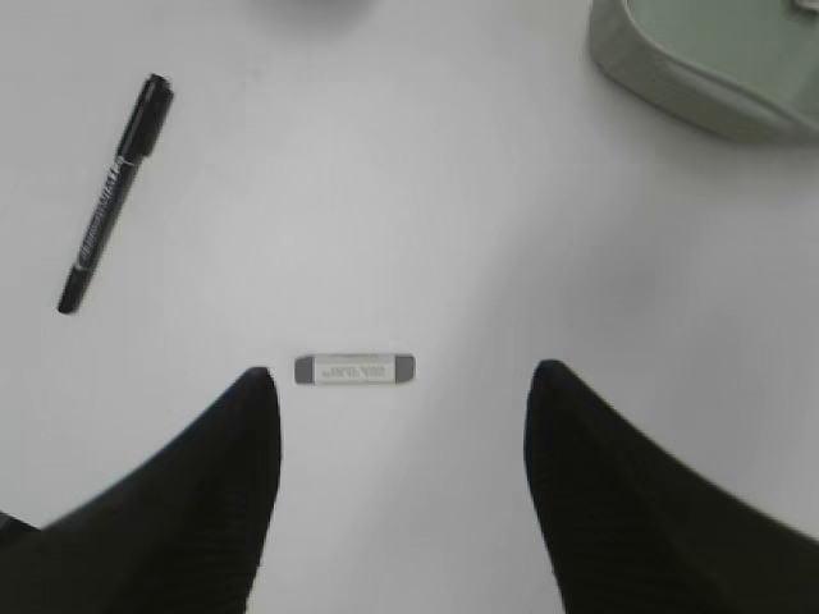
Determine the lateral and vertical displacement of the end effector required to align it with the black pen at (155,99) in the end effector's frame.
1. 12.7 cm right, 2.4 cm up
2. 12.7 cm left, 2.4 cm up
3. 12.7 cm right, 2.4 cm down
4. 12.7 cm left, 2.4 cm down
2. 12.7 cm left, 2.4 cm up
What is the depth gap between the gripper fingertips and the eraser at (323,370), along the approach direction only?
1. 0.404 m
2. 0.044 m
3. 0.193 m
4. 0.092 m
3. 0.193 m
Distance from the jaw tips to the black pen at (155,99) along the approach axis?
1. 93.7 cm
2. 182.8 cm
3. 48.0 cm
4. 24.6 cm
4. 24.6 cm
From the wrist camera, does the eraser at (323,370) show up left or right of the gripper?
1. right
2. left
2. left
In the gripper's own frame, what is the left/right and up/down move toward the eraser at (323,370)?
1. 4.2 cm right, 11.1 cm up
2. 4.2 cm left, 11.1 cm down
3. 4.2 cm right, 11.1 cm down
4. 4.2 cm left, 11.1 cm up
2. 4.2 cm left, 11.1 cm down
